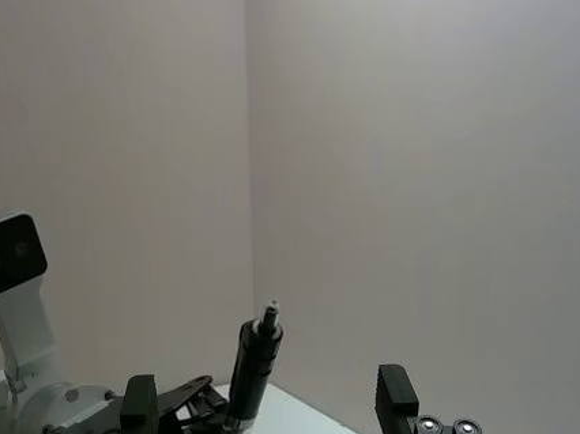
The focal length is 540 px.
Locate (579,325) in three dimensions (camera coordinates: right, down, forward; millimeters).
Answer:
(273, 103, 521)

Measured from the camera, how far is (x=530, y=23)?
0.531 meters

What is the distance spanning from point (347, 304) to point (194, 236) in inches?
11.15

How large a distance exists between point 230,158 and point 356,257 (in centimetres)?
29.1

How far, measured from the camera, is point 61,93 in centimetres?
74.9

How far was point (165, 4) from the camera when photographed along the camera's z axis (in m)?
0.817

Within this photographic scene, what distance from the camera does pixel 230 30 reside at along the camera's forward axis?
2.893ft

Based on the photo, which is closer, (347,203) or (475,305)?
(475,305)

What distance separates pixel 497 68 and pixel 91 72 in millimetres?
544

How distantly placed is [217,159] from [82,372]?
1.323ft

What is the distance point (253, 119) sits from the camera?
921 millimetres

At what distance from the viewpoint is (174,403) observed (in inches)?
11.24

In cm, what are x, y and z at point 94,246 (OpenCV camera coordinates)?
(-29.9, 4.6, 80.0)

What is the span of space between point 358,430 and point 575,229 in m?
0.438

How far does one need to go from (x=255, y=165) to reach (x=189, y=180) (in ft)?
0.403

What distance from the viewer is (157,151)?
836 millimetres

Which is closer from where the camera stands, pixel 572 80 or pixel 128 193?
pixel 572 80

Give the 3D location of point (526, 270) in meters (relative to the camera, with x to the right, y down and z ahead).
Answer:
(0.240, 0.054, 0.561)

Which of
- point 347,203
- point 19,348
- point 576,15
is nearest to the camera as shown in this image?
point 19,348

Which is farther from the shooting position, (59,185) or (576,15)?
(59,185)

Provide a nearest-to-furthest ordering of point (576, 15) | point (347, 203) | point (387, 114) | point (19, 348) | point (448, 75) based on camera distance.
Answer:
point (19, 348), point (576, 15), point (448, 75), point (387, 114), point (347, 203)

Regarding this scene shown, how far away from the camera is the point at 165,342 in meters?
0.882

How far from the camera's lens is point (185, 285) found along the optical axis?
890 mm
